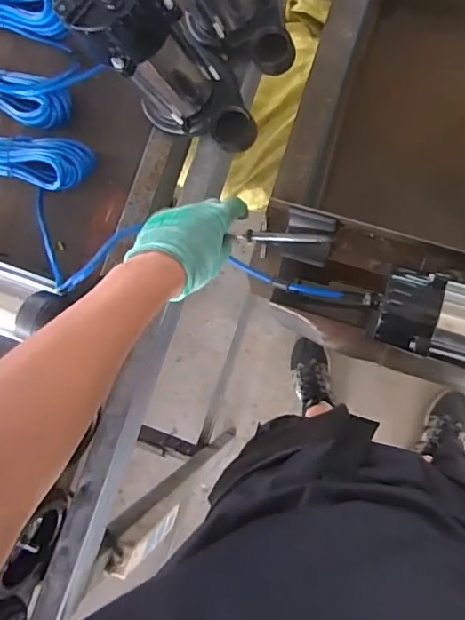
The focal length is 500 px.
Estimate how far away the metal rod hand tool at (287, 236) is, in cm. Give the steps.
Opposite edges: (232, 236), (331, 240)
Physical span parallel to the image plane: about 12.2 cm
Span in the image = sqrt((331 - 232)^2 + (240 - 236)^2) = 99 px
Depth = focal length * physical span / span in the image = 500 * 12.2 / 99 = 61.6 cm
